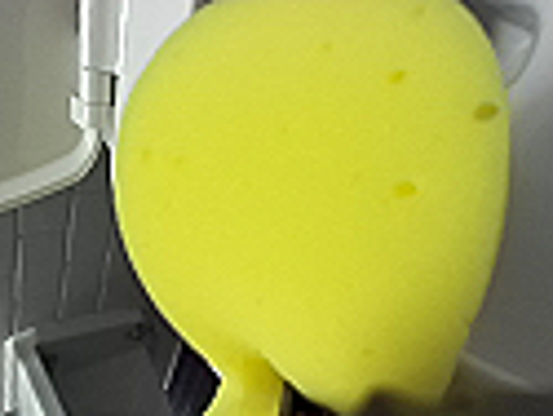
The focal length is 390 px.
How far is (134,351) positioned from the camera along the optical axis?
0.939 metres

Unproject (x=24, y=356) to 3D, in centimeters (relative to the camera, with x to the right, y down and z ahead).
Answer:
(-46.9, 27.6, 69.2)

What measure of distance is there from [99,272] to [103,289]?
0.185ft

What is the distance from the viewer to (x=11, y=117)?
24.6 cm

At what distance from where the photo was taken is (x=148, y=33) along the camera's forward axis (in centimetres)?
21.9

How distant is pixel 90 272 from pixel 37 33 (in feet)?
2.024

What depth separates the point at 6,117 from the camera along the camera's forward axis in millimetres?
245

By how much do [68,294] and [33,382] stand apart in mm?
166

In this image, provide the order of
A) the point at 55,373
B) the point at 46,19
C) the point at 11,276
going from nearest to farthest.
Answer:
the point at 46,19 < the point at 11,276 < the point at 55,373

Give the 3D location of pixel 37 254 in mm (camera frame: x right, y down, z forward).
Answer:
(-418, 81, 655)

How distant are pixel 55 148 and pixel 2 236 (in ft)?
1.444

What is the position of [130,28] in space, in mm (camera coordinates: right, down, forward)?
(-88, -108, 229)

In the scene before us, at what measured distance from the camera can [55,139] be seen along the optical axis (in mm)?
264

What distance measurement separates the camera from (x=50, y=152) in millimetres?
266

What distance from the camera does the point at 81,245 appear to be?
0.709 metres

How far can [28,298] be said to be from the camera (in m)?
0.693

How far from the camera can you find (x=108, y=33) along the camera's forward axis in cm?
23.7

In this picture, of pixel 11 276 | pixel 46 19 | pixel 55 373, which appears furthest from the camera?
pixel 55 373

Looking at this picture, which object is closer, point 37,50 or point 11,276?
point 37,50

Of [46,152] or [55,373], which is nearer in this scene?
[46,152]

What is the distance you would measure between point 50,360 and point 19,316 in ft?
0.418

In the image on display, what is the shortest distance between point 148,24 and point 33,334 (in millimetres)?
743
